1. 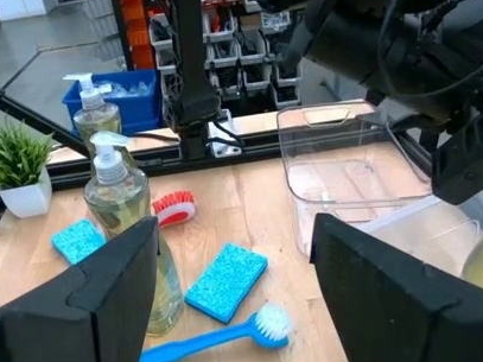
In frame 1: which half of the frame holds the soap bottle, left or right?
Left

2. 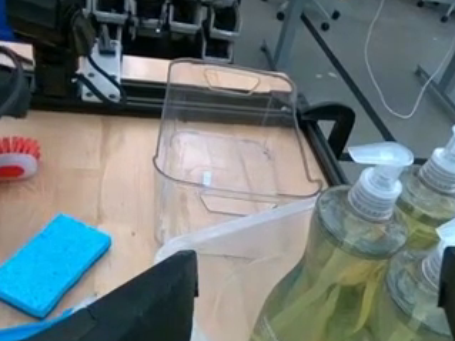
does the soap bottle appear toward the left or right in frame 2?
Right

